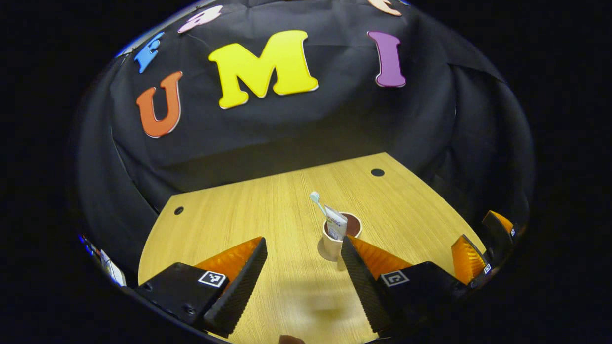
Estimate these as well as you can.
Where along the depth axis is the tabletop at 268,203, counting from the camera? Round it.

About 42 centimetres

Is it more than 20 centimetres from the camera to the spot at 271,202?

Yes

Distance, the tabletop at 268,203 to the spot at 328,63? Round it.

About 44 centimetres

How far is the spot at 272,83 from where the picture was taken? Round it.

About 31 centimetres

